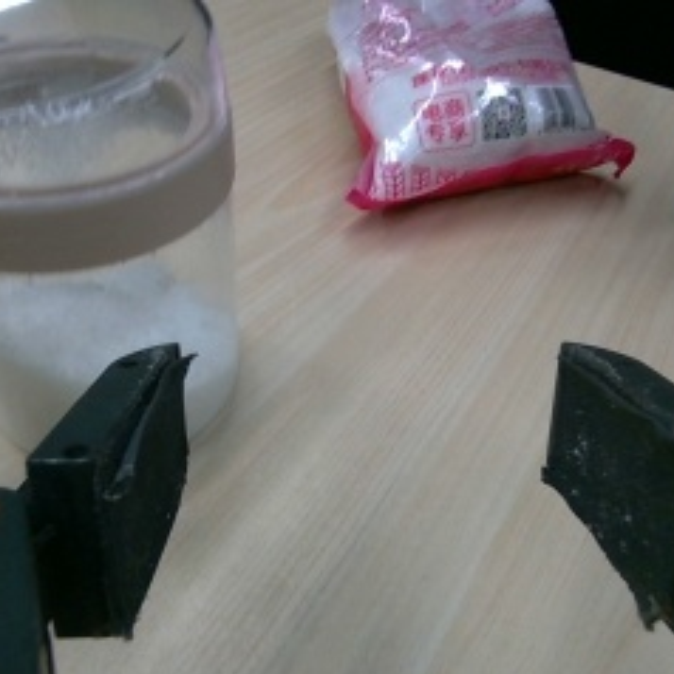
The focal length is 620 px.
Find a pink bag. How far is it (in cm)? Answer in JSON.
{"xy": [471, 97], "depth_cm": 26.1}
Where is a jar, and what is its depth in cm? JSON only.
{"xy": [60, 171], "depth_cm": 11.6}
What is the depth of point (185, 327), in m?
0.155
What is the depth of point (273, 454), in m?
0.187
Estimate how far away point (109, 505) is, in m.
0.067
